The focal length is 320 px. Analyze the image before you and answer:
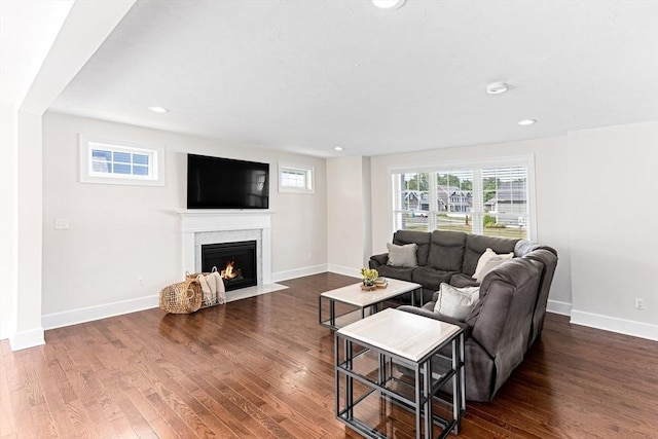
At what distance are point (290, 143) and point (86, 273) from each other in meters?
3.38

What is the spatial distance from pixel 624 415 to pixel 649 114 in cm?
305

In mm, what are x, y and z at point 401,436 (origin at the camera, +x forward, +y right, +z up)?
(2039, 463, -1385)

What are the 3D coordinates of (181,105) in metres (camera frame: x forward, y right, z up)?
(3.37, -1.56, 1.20)

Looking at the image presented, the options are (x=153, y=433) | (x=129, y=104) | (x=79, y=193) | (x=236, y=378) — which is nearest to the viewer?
(x=153, y=433)

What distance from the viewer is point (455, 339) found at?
2127mm

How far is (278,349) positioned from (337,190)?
14.0 feet

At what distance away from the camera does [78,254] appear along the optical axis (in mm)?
4016

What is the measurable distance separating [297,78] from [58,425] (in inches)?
119

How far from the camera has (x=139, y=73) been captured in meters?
2.57

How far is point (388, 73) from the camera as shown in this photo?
2486mm

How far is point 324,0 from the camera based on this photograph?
162 cm

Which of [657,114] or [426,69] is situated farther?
[657,114]

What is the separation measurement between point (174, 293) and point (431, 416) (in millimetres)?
3692

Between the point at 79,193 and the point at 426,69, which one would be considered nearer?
the point at 426,69

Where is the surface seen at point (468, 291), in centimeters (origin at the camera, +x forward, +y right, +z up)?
(274, 120, -62)

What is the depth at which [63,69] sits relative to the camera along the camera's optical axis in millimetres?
2209

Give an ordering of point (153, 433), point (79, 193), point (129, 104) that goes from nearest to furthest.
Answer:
point (153, 433)
point (129, 104)
point (79, 193)

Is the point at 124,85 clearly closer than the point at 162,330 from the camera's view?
Yes

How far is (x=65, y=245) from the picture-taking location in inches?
155

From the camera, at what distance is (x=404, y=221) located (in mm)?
6422

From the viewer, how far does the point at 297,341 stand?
3504 millimetres

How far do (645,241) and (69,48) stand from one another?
5.63m
